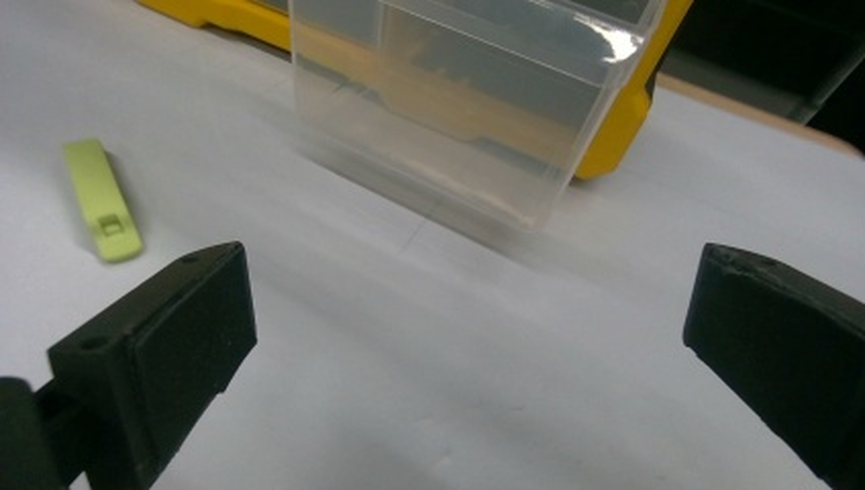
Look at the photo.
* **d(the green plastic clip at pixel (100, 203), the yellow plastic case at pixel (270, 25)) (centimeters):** 15.3
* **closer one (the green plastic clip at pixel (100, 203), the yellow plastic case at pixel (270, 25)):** green plastic clip
